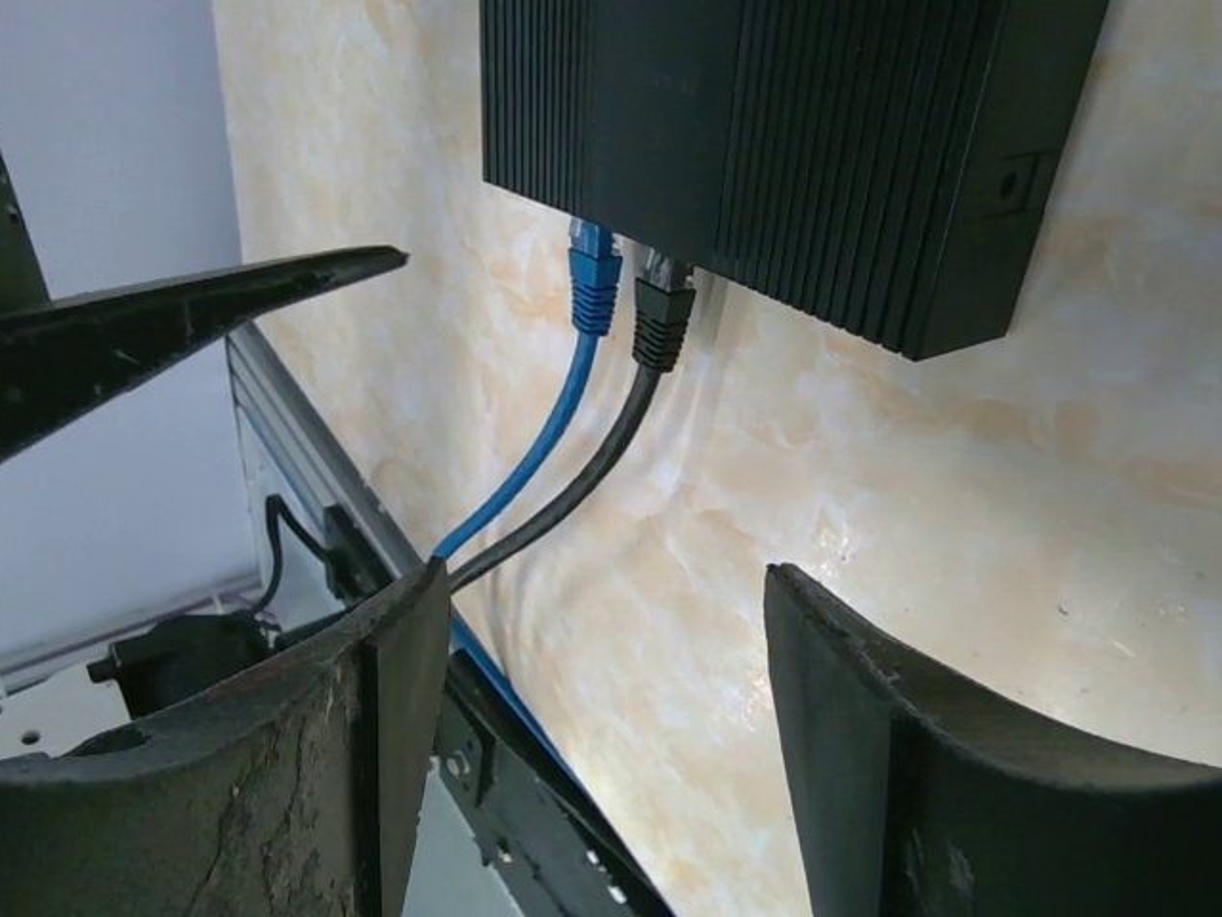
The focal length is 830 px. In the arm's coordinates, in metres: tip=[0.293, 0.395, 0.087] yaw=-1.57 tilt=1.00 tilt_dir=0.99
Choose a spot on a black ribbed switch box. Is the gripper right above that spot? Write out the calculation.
Black ribbed switch box: at (810, 142)
Where the gripper would land: (848, 485)
Gap right in the image ~ 0.006 m (measured parallel to the ground, though from here the point appears left of the landing spot)
Gap up in the image ~ 0.074 m
Image right, in the arm's axes = (cos(yaw), sin(yaw)) = (cos(-1.57), sin(-1.57)) = (0.001, -1.000)
Image up, in the arm's axes = (-sin(yaw), cos(yaw)) = (1.000, 0.001)
Move = gap right * image right + gap up * image up = 0.006 * (0.001, -1.000) + 0.074 * (1.000, 0.001) = (0.074, -0.006) m
Goal = tip + move = (0.293, 0.395) + (0.074, -0.006) = (0.367, 0.389) m
Distance to move = sqrt(0.074**2 + (-0.006)**2) = 0.074 m
Lined up (within 0.02 m)? 0.074 >= 0.02, so no
